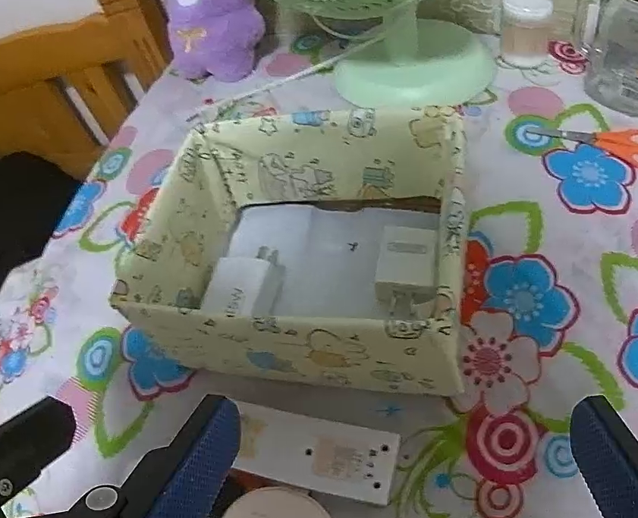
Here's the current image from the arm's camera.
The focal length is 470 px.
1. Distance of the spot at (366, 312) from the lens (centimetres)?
Depth: 31.6 centimetres.
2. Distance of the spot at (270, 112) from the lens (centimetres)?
Depth: 48.2 centimetres.
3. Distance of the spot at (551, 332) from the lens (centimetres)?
Depth: 28.0 centimetres.
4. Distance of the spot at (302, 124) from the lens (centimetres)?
Depth: 30.8 centimetres.
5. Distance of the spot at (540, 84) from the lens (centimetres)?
Depth: 42.2 centimetres.
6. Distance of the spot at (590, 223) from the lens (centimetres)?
Depth: 31.9 centimetres.
